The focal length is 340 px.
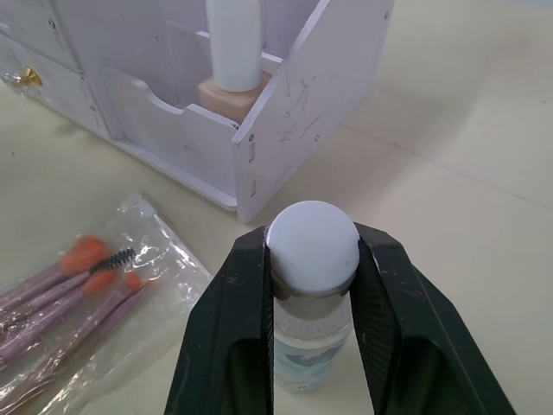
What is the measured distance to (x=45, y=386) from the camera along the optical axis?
0.501 feet

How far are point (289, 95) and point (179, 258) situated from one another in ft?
0.363

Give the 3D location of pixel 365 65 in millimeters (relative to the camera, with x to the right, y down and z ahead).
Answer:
(68, -109, 263)

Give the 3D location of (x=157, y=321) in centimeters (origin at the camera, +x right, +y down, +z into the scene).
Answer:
(-6.2, 5.9, 17.3)

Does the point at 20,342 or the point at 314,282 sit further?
the point at 20,342

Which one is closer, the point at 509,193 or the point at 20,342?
the point at 20,342

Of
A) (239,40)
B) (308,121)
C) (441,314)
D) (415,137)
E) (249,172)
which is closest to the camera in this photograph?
(441,314)

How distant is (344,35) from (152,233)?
165 millimetres

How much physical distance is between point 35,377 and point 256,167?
0.475ft

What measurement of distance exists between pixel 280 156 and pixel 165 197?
83mm

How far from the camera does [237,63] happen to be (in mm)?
158

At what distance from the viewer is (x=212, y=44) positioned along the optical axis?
162 millimetres

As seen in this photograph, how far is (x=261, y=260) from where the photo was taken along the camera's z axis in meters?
0.073

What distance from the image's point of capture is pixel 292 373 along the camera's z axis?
127 millimetres

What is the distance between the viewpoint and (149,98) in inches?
7.63

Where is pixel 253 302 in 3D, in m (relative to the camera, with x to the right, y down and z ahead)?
(-0.005, 0.018, 0.064)

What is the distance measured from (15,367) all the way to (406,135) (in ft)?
0.949

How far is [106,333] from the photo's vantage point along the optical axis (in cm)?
16.8

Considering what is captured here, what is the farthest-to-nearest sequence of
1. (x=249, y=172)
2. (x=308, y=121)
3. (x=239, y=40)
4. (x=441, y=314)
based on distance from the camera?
(x=308, y=121), (x=249, y=172), (x=239, y=40), (x=441, y=314)

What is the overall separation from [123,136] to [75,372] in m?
0.152

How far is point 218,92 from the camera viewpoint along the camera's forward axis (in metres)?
0.175

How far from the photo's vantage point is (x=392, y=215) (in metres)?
0.224

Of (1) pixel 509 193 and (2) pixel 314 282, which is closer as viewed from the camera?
(2) pixel 314 282
